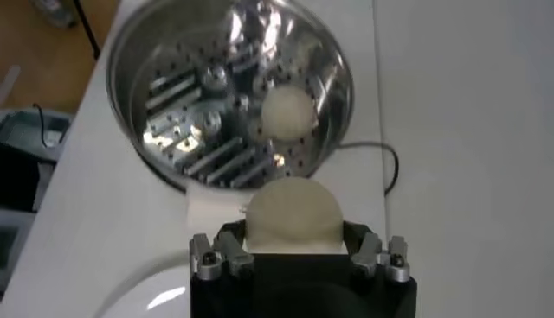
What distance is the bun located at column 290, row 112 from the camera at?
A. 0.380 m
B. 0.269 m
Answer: A
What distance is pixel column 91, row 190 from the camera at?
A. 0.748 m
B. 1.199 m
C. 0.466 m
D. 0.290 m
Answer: C
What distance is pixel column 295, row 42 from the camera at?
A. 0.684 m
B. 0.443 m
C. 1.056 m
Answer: B
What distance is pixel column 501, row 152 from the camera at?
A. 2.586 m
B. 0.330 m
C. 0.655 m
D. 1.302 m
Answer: C
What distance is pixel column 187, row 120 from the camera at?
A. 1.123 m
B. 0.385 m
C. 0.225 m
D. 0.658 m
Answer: B
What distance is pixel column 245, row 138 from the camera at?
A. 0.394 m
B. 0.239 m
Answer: A
